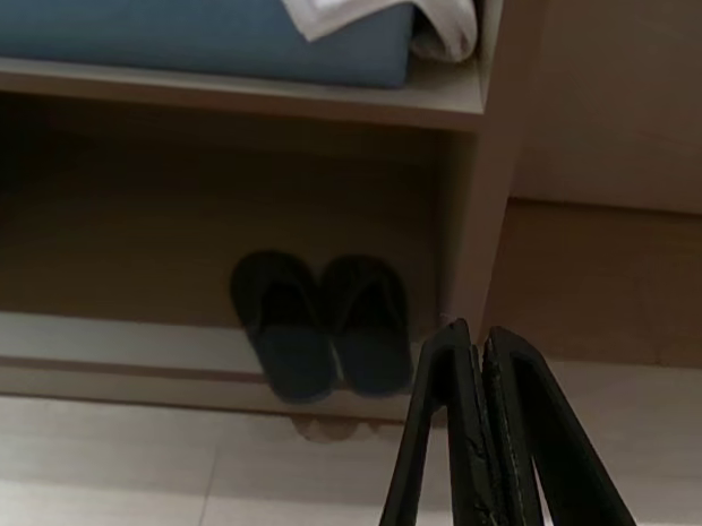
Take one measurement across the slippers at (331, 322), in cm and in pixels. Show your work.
Real span ≈ 20.7 cm
Opposite edges: (245, 330), (408, 315)
Apparent span = √((408 - 245)² + (330 - 315)²) = 164 px
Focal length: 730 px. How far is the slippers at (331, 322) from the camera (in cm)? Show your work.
Distance = focal length · real span / apparent span = 730 · 20.7 / 164 = 92.1 cm
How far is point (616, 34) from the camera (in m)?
1.11
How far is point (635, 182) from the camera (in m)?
1.30
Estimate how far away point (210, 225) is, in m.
1.07
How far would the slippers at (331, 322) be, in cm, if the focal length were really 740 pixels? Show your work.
Distance = focal length · real span / apparent span = 740 · 20.7 / 164 = 93.4 cm
